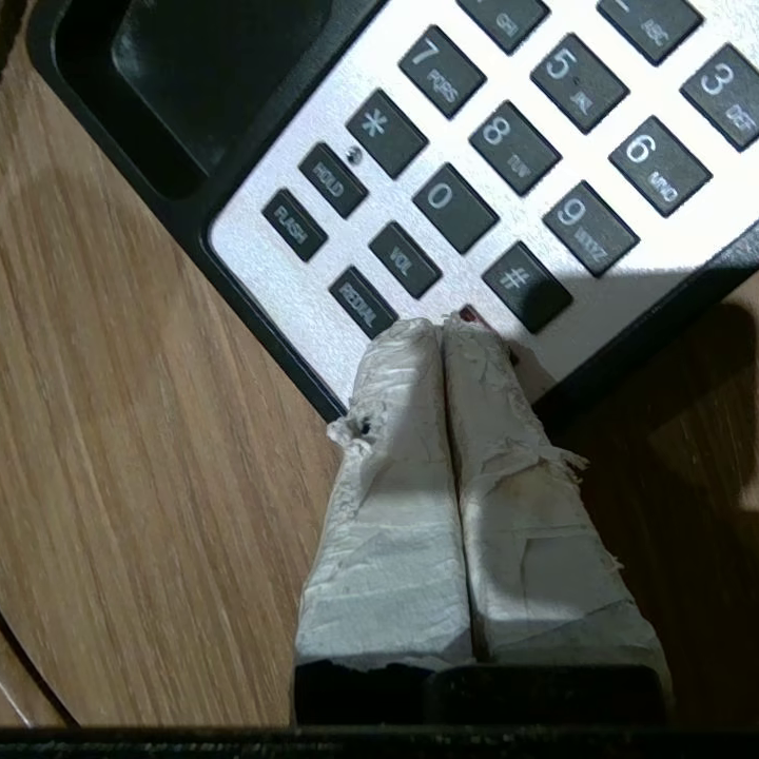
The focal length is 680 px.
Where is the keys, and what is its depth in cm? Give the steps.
Location: (514, 147)
Endpoints: (487, 120), (540, 176)
Size in the image = sqrt((540 - 487)**2 + (176 - 120)**2) = 77 px
Real size ~ 1.4 cm
Depth = focal length * real size / size in the image = 680 * 1.4 / 77 = 12.4 cm
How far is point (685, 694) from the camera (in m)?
0.163
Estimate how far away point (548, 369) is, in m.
0.127
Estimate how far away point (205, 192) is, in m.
0.148
